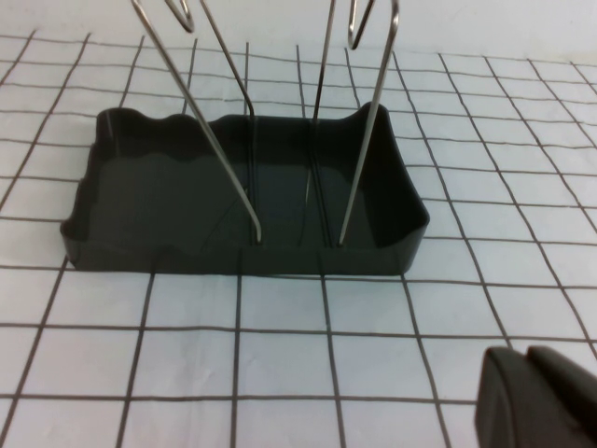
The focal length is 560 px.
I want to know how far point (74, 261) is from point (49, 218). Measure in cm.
about 5 cm
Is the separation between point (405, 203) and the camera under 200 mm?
no
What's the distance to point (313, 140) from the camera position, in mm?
about 447 mm
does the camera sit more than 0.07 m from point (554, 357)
yes
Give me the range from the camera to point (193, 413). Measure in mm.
about 271 mm
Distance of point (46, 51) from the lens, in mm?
about 504 mm
